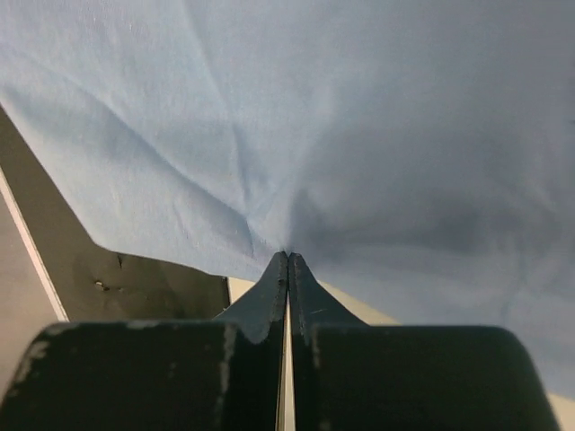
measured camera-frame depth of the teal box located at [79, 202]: not in view
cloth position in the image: [359, 118]
